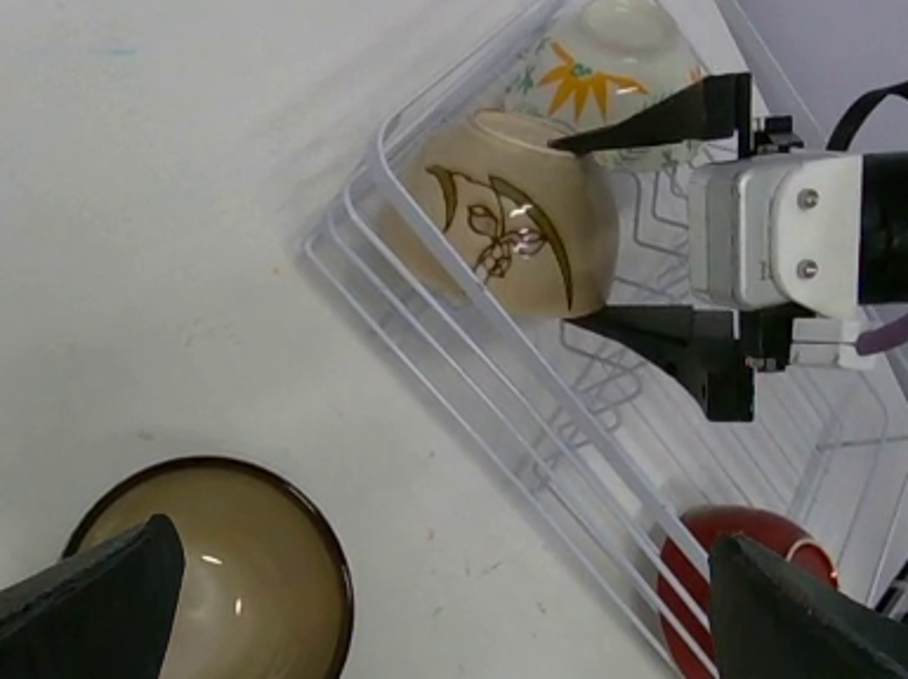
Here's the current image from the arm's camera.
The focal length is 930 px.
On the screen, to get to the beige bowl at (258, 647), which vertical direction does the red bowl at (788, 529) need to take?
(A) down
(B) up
(A)
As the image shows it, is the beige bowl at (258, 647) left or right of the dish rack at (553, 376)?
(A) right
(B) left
(B)
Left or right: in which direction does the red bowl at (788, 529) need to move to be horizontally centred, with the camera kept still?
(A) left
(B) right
(A)
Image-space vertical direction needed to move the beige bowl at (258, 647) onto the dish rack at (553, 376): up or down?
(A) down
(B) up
(B)
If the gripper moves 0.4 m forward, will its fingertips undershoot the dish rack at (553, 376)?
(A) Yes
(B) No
(B)
